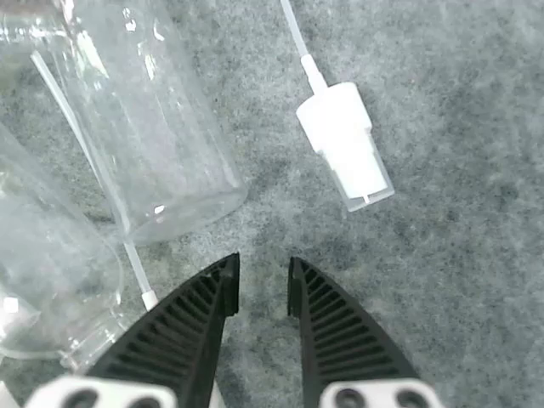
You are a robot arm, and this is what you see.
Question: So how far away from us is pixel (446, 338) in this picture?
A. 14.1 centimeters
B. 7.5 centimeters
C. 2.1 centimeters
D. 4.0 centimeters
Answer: A

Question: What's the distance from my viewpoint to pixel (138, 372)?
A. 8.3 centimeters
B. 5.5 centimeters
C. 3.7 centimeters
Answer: A

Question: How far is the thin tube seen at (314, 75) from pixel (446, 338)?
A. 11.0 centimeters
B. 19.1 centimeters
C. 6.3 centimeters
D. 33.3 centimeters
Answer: A

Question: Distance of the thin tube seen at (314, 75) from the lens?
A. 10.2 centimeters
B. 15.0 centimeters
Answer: B

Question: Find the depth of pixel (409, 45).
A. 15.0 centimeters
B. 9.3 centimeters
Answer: A

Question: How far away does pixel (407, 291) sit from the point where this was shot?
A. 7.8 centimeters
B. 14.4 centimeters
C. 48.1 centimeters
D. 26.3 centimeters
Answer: B

